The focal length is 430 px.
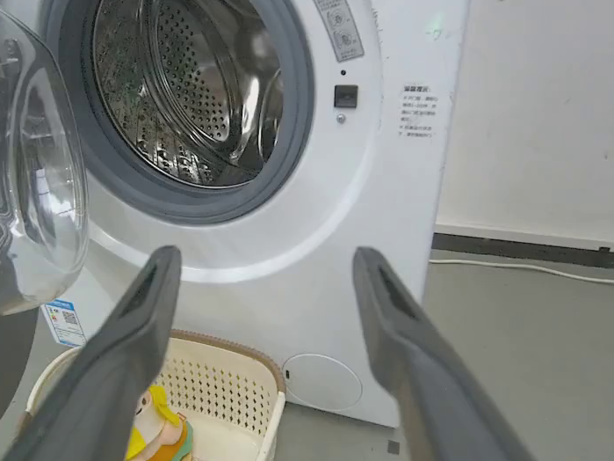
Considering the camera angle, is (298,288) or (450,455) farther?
(298,288)

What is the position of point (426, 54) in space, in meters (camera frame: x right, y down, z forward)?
(0.099, -0.148, 0.375)

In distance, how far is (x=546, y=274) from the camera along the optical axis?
3.210ft

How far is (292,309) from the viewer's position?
548 mm

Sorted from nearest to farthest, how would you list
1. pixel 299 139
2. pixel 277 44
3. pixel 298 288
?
pixel 277 44 < pixel 299 139 < pixel 298 288

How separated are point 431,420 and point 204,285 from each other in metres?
0.523

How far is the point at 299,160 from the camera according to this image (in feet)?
1.551

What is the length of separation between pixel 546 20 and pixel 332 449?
0.799m

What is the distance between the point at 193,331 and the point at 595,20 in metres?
0.845

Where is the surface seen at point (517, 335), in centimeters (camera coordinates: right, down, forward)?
(38.0, 19.1, 82.5)

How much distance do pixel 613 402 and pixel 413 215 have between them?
51.8cm

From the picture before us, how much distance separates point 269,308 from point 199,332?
0.130 m

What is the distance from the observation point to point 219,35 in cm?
78.2

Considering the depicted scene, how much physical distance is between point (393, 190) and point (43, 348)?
27.08 inches

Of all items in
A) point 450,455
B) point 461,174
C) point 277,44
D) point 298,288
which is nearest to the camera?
point 450,455

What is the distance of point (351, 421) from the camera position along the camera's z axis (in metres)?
0.658

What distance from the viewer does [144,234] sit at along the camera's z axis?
0.573 metres

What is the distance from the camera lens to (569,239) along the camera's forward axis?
38.23 inches

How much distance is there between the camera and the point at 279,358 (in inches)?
23.57

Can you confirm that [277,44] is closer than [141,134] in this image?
Yes

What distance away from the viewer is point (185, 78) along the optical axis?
820 mm

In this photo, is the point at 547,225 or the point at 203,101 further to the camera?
the point at 547,225

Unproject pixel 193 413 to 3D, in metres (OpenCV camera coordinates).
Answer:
(-0.174, 0.279, 0.636)
